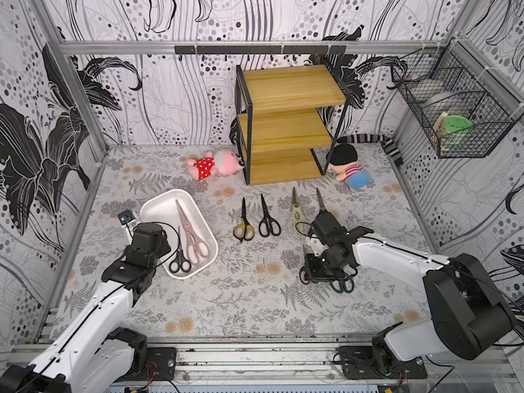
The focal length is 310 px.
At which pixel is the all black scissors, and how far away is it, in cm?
(268, 225), 100.3 cm
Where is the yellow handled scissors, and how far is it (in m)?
(245, 231), 0.980 m
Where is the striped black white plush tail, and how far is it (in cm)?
(391, 146), 122.8 cm
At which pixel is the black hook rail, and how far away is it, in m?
(178, 50), 0.931 m
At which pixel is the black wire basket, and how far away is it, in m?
(467, 109), 0.901 m
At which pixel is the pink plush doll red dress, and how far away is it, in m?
(223, 162), 1.096 m
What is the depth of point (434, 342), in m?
0.520
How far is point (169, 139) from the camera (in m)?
1.257
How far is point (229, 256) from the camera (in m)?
0.937
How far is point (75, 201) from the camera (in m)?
1.081
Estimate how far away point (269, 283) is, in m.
0.886
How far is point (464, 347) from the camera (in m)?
0.440
